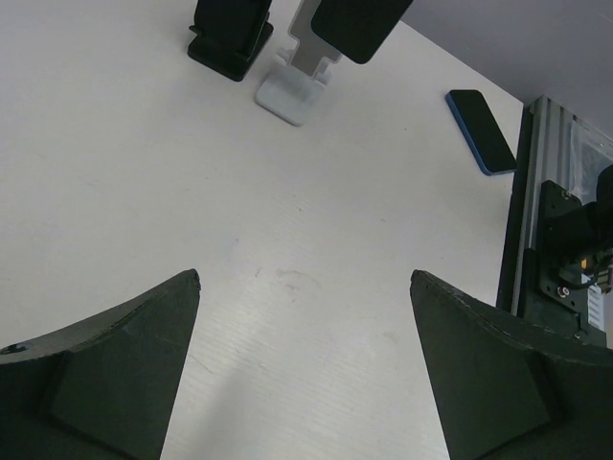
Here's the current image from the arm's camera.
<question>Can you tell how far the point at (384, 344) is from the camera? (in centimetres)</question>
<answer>37.7 centimetres</answer>
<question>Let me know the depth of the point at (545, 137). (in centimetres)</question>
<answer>62.8 centimetres</answer>
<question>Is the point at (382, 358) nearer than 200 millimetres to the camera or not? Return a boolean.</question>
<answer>false</answer>
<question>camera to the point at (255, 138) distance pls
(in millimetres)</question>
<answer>419 millimetres</answer>
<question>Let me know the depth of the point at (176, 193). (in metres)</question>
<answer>0.362 metres</answer>
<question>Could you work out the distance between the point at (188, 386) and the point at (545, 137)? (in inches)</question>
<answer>26.0 inches</answer>
